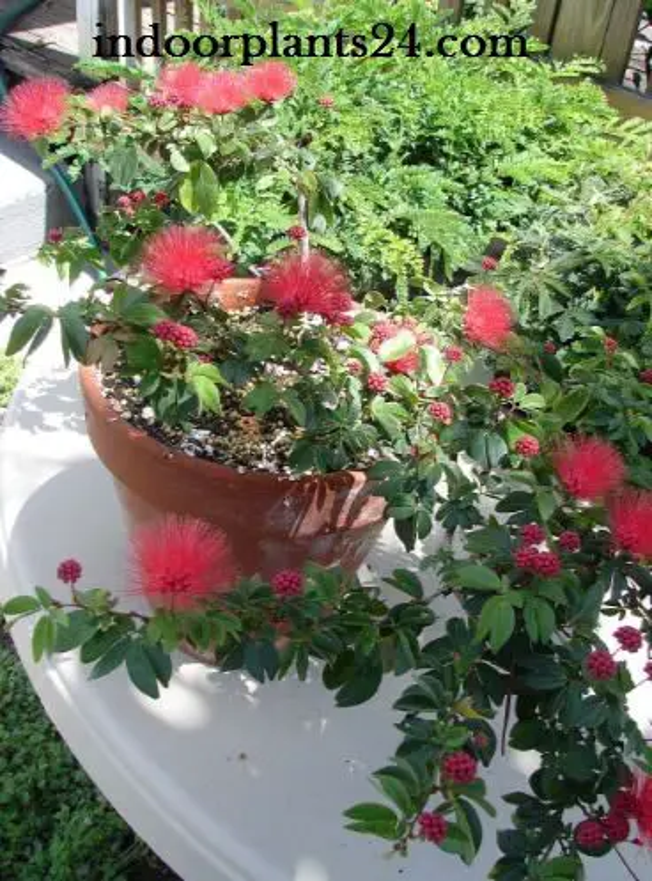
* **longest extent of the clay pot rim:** 23.4 cm
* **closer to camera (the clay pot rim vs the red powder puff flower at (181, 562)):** The red powder puff flower
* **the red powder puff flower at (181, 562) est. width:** 6.8 cm
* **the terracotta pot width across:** 24.5 cm
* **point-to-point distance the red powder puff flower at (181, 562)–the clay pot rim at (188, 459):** 20.8 cm
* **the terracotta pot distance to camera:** 117.0 cm
